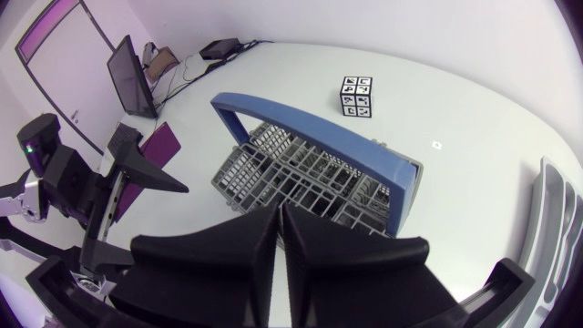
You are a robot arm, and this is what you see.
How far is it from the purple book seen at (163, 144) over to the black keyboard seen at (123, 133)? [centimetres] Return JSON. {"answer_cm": 46.1}
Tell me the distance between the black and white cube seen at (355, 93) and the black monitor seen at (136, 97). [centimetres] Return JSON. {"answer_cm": 94.2}
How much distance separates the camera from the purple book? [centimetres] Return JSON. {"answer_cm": 60.3}
